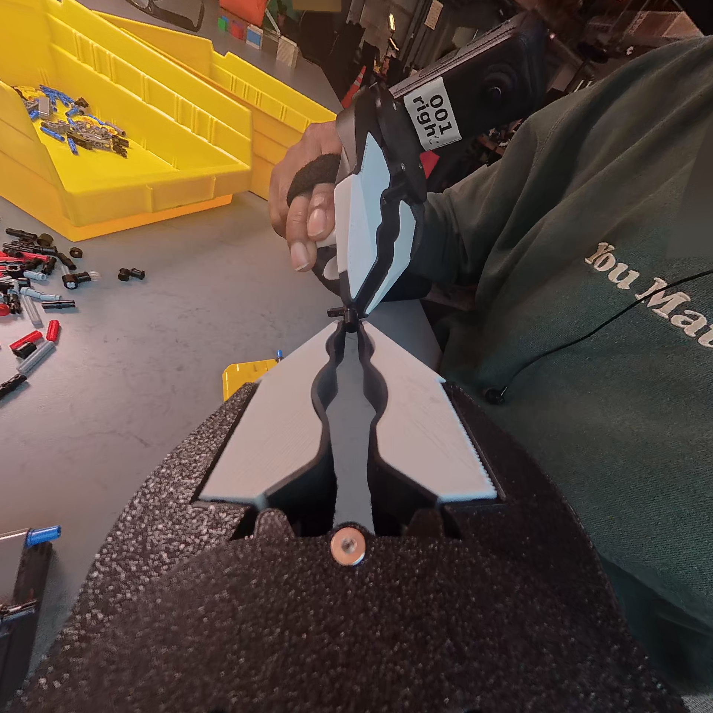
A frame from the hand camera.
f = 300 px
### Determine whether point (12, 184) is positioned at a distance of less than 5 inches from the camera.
no

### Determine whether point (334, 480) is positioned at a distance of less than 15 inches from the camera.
yes

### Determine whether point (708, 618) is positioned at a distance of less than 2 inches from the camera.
no

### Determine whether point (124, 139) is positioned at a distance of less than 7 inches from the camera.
no

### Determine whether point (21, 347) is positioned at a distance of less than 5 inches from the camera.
no

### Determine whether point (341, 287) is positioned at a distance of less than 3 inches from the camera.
no

